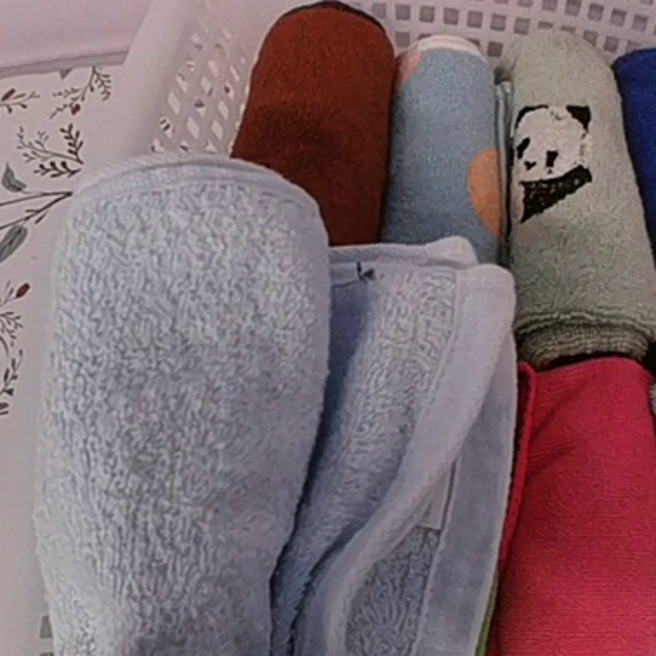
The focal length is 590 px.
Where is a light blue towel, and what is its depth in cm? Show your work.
Location: (183, 394)
Opposite edges: (37, 494), (300, 492)
Span in pixels = √((300 - 37)² + (494 - 492)²) = 263 px
Physical span ≈ 5.3 cm
Depth = focal length · physical span / span in pixels = 590 · 5.3 / 263 = 11.9 cm
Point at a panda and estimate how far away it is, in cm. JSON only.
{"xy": [549, 134], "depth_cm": 18.0}
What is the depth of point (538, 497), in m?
0.158
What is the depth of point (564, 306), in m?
0.163
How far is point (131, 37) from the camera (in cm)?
31.0
